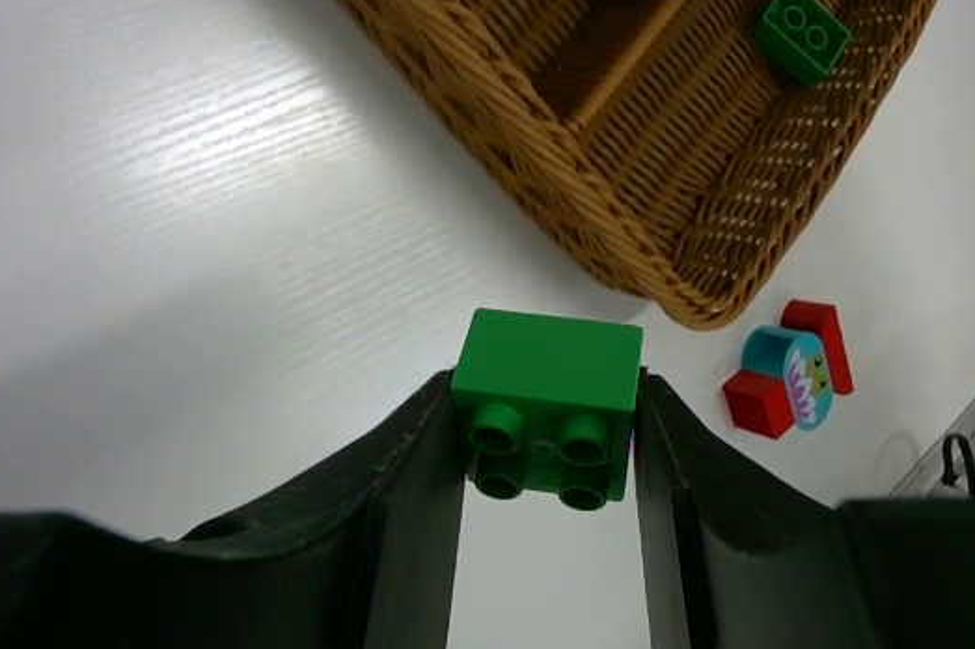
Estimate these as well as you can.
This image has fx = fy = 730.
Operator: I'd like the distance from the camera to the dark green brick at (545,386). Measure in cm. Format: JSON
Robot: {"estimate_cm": 12.5}
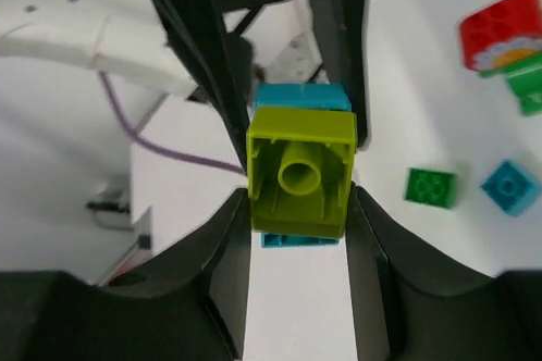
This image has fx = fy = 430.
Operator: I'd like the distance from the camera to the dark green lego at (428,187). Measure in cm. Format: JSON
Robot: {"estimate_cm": 37.8}
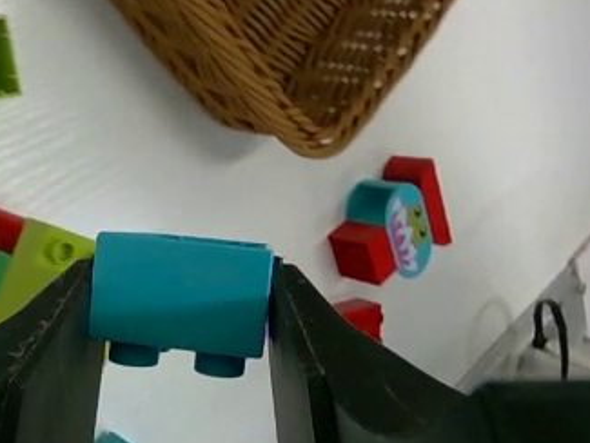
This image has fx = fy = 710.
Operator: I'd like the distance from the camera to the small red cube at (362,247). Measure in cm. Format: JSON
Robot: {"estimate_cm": 42.1}
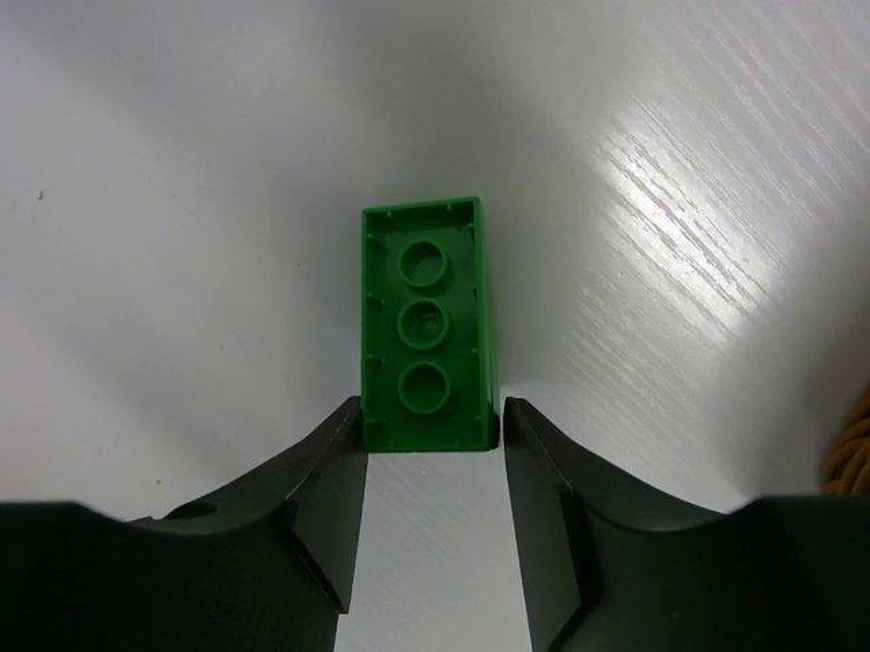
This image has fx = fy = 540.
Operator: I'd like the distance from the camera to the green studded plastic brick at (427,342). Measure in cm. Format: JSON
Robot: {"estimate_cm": 13.1}
